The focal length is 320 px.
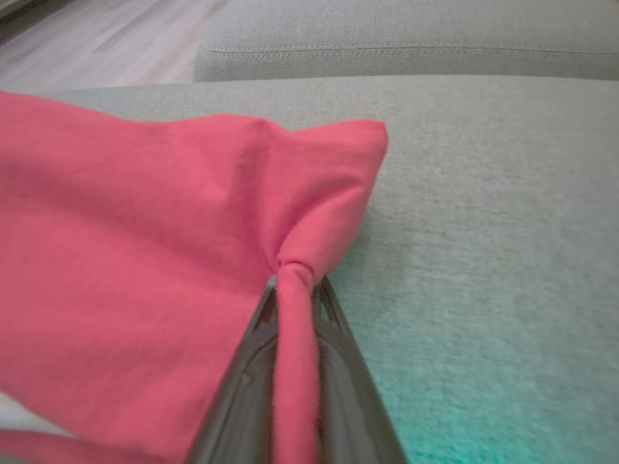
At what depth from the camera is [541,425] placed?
0.247 feet

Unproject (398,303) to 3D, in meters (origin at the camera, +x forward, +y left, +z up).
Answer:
(0.099, -0.028, -0.023)

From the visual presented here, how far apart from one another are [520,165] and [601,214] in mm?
34

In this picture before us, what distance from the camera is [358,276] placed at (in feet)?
0.349

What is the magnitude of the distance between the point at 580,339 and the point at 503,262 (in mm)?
29

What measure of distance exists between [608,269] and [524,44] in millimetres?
328

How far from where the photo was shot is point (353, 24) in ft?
1.186

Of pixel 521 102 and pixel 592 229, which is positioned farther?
pixel 521 102

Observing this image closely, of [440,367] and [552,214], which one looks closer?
[440,367]

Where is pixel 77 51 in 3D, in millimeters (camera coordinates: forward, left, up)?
(1437, 1066, 830)

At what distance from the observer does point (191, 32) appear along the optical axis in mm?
1374

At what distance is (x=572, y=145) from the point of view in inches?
5.57

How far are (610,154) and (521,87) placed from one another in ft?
0.222

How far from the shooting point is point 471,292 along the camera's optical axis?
99 mm

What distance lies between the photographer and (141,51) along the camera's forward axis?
4.348ft

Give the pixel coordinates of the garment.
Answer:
(75, 245)

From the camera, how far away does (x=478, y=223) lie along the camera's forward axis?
11.6 cm

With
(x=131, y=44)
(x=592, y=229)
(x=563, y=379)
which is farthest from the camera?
(x=131, y=44)
